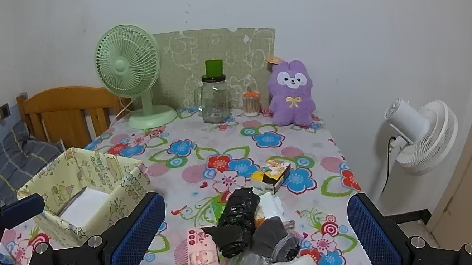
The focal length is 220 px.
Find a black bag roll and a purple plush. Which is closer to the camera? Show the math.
Black bag roll: pixel (238, 221), depth ≈ 26.0 cm
Purple plush: pixel (292, 94), depth ≈ 63.6 cm
Depths: 26.0 < 63.6
Answer: black bag roll
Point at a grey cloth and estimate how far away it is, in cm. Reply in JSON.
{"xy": [275, 239], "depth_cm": 24.5}
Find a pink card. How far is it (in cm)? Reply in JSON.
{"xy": [202, 255], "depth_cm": 25.1}
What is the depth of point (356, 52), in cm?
69.0
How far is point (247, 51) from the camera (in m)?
0.709
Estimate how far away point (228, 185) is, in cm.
40.3
